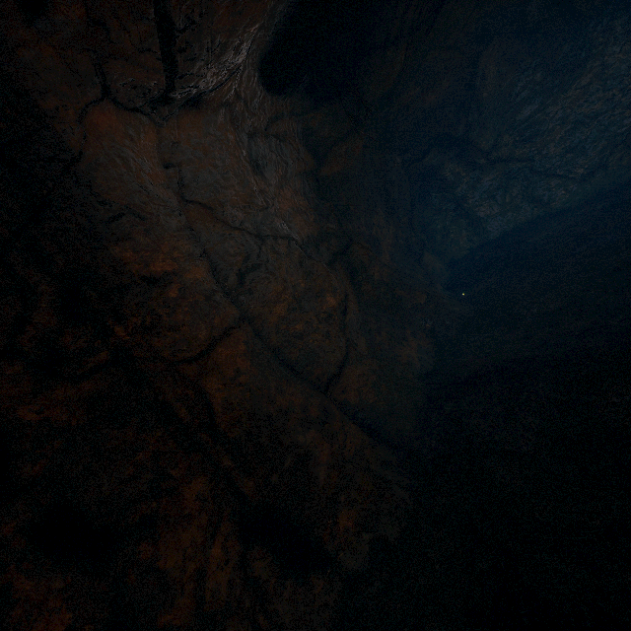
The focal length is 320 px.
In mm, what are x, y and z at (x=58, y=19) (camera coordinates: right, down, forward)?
(-1708, -1970, 2098)

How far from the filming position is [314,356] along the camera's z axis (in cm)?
404

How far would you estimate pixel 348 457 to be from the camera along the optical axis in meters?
3.24

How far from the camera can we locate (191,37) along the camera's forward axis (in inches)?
105

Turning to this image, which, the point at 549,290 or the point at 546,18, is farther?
the point at 546,18

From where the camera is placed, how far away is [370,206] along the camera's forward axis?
291 inches

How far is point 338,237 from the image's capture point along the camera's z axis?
5840 millimetres

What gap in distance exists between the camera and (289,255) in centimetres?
454

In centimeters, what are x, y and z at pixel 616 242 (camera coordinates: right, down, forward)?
(488, -119, 511)

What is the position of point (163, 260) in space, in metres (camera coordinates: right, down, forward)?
(-1.54, -0.55, 3.20)

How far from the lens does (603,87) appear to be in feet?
23.8

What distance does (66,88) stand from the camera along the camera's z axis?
244 cm

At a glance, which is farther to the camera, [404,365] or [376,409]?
[404,365]

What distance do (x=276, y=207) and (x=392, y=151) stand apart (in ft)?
14.9

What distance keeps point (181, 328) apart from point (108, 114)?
199cm

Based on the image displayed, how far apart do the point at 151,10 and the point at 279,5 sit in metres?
1.87

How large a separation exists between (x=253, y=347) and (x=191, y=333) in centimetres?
75

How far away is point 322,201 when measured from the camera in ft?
19.8

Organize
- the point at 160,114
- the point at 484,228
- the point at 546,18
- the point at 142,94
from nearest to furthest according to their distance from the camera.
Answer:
the point at 142,94
the point at 160,114
the point at 546,18
the point at 484,228

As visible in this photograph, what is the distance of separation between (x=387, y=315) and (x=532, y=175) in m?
6.73

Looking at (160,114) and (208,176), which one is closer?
(160,114)

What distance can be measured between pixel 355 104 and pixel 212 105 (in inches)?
131

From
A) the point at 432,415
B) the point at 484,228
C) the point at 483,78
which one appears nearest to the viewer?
the point at 432,415
